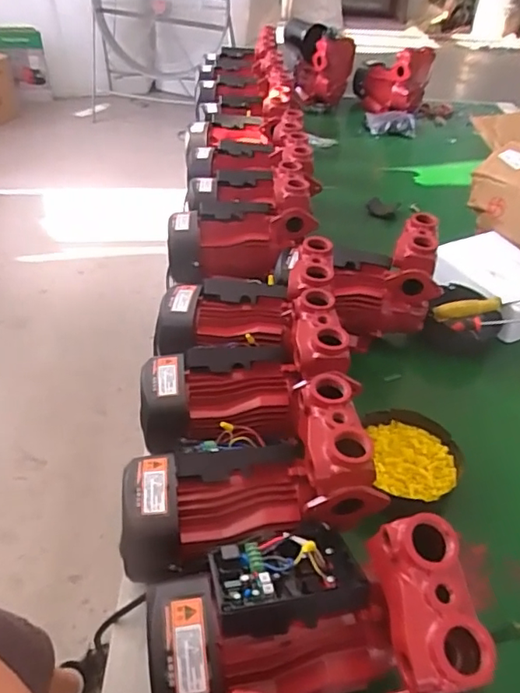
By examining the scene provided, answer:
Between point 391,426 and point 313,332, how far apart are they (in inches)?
8.10

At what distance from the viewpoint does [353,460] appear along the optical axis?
0.478 meters

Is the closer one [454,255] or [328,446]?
[328,446]

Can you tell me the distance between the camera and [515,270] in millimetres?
944

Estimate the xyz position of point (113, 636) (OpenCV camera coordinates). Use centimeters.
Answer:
(-15.0, 29.6, 55.1)

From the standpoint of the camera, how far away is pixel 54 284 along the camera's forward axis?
2.136 m

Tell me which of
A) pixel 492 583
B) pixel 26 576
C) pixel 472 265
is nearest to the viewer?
pixel 492 583

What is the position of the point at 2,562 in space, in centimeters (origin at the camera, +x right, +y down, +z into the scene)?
(-63.5, 53.4, 133.4)

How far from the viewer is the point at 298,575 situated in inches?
18.88

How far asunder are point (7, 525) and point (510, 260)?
1.341 metres

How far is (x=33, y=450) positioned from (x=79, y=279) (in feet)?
2.649

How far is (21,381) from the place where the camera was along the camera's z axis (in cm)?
177.7

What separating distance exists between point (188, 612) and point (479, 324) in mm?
652

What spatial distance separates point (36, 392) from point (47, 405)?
0.075 metres

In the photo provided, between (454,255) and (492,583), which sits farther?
(454,255)

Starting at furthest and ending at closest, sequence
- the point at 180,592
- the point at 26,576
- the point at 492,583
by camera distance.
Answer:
1. the point at 26,576
2. the point at 492,583
3. the point at 180,592

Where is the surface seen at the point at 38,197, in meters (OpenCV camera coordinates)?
(-1.053, -0.708, 2.598)

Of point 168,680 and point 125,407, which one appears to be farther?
point 125,407

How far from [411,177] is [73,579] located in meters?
1.276

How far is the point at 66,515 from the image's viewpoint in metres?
1.443

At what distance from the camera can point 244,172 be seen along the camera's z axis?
1061mm

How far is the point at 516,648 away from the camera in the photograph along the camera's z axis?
0.557 m

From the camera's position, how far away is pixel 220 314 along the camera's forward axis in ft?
2.523
